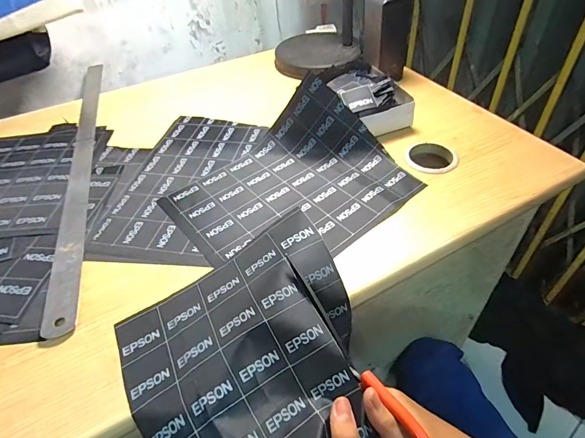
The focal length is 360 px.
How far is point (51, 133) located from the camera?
573mm

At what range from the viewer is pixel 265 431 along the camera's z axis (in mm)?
263

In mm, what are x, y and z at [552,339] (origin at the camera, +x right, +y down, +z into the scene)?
(721, 334, 958)

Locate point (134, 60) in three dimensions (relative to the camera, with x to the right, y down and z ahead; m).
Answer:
(-0.337, -0.342, 0.802)

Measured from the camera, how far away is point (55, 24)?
27.29 inches

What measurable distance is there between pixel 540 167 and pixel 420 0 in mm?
684

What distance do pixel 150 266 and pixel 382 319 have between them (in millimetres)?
285

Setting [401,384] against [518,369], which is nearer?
[401,384]

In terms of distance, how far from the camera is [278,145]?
493 mm

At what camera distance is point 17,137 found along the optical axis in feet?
1.869

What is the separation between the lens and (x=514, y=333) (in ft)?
3.231

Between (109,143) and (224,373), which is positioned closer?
(224,373)

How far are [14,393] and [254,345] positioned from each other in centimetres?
19.5

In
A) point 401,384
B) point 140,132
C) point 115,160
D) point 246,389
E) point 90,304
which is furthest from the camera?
point 401,384

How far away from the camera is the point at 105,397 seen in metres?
0.294

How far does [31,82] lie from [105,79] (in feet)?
0.419

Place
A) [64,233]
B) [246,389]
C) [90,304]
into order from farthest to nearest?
[64,233]
[90,304]
[246,389]

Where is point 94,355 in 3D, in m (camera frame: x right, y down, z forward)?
(-0.166, 0.115, 0.318)

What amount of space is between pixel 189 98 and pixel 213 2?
352 mm

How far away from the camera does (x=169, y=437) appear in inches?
10.54

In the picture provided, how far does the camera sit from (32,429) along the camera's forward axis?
0.283 m

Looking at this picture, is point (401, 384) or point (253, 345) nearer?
point (253, 345)

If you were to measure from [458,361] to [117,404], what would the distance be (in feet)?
1.627
